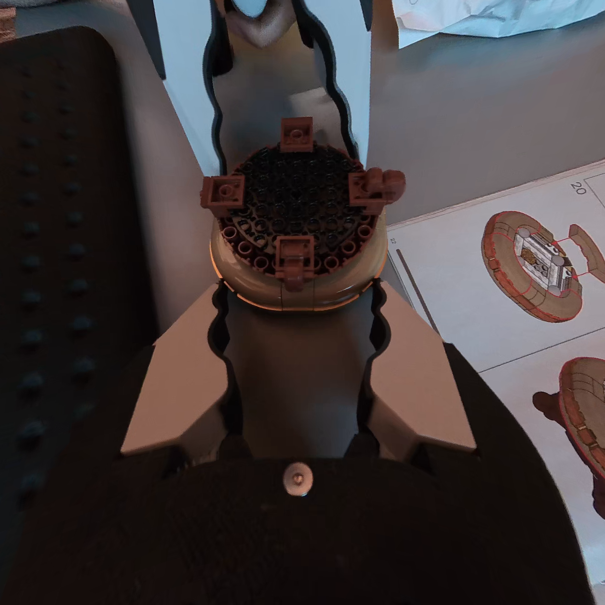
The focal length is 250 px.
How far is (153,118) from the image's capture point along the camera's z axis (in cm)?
19.0

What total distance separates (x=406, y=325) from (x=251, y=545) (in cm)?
8.0

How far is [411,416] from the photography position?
0.215 ft

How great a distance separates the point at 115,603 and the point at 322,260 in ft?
0.36

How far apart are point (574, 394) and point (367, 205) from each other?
145 millimetres

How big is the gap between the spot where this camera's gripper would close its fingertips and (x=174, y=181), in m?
0.11

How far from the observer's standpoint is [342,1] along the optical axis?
120 mm

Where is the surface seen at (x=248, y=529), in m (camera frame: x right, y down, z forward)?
(-0.009, 0.039, 0.044)

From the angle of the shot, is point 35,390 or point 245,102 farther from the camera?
point 245,102

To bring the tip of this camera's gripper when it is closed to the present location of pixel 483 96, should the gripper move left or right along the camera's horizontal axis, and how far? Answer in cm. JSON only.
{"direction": "right", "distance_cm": 14.0}

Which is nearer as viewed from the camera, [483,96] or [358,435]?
[358,435]

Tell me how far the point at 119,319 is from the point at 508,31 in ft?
1.16

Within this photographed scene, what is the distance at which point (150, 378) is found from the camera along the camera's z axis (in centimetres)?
7.6

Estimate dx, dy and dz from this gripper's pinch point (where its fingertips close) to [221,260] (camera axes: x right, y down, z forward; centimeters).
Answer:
(-3.9, -0.8, -2.6)

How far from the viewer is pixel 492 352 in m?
0.14

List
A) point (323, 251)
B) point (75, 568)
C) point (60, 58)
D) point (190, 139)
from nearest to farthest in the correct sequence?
point (75, 568), point (323, 251), point (190, 139), point (60, 58)

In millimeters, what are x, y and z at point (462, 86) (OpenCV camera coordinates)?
(124, -167, 197)

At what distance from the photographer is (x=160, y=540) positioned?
0.139ft

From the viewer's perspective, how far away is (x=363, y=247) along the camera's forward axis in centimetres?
11.6

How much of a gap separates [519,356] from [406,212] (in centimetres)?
10.6

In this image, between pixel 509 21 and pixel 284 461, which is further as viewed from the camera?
pixel 509 21

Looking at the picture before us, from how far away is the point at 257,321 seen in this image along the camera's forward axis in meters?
0.15

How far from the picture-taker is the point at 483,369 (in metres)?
0.14

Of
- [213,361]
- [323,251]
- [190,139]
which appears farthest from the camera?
[190,139]

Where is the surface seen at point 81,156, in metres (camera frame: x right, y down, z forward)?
(-0.136, -0.090, 0.156)

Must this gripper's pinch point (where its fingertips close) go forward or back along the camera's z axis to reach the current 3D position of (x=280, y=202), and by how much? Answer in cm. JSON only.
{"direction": "back", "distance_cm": 3.4}

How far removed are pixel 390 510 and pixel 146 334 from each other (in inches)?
5.41
